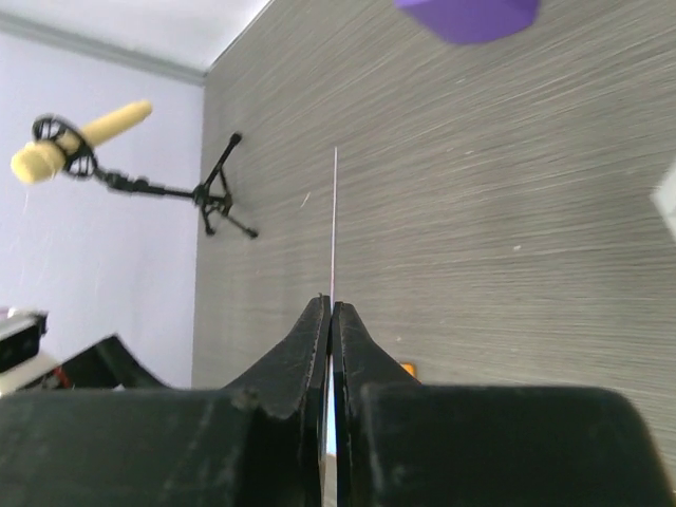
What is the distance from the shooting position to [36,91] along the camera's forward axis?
815 millimetres

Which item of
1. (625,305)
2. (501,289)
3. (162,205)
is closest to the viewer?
(625,305)

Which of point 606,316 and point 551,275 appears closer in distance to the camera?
point 606,316

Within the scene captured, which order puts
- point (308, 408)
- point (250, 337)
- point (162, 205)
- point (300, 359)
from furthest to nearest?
point (162, 205)
point (250, 337)
point (300, 359)
point (308, 408)

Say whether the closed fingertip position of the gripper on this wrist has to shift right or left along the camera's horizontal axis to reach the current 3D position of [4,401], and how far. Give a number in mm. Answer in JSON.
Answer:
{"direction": "left", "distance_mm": 22}

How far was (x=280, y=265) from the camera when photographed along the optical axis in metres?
0.62

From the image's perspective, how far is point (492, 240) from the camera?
348 millimetres

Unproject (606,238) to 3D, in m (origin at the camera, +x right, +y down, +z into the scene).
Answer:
(0.166, -0.009, 0.279)

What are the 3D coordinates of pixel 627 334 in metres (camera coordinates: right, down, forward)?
(0.170, 0.048, 0.265)

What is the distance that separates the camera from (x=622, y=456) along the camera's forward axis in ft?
0.10

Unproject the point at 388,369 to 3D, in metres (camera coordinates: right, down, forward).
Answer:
(0.009, 0.022, 0.085)

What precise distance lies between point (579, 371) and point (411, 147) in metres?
0.24

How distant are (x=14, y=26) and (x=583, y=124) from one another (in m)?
0.93

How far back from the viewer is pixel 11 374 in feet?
1.32

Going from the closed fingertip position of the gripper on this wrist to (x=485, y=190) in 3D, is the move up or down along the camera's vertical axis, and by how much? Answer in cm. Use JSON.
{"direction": "up", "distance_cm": 6.6}

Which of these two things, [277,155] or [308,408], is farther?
[277,155]

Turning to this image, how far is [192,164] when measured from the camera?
0.97 metres

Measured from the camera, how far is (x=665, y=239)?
0.830 ft

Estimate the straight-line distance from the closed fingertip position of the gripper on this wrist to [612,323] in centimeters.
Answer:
21.0

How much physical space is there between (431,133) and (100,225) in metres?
0.71

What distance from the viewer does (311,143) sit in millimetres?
578

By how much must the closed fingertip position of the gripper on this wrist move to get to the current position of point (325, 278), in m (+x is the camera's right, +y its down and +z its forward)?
(-0.012, 0.011, 0.382)

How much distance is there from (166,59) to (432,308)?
0.83 meters

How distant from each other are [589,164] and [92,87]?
2.933ft

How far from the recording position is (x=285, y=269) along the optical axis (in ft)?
2.01

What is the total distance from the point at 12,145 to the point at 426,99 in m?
0.75
